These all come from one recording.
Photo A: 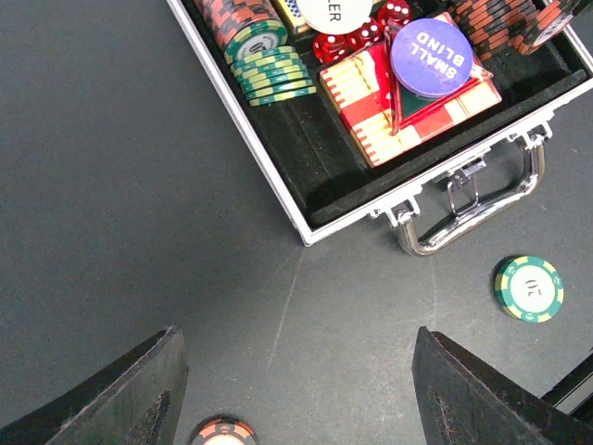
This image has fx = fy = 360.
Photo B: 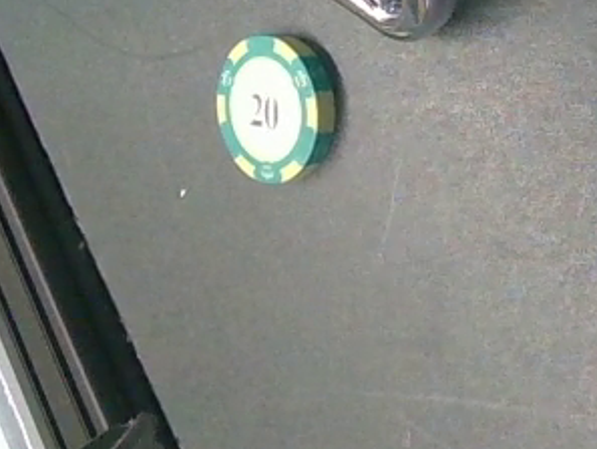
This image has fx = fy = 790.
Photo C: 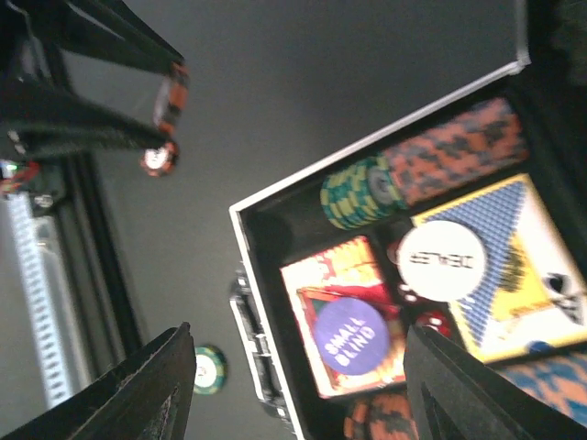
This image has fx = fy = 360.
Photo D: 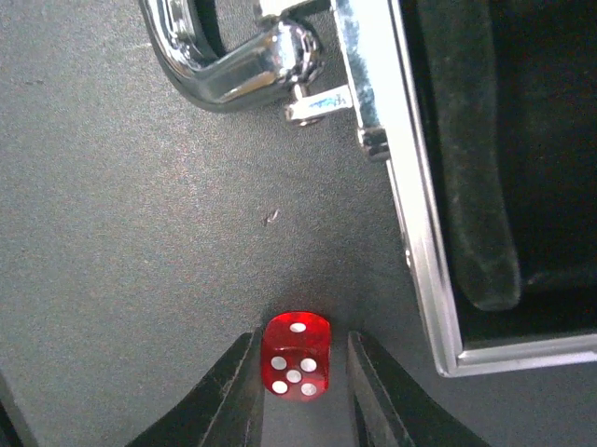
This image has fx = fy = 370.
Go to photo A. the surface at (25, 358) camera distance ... 203 mm
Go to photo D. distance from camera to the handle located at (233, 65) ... 62 mm
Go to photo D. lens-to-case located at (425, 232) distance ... 52 mm
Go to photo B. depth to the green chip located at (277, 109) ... 207 mm
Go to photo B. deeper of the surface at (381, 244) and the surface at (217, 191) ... the surface at (217, 191)
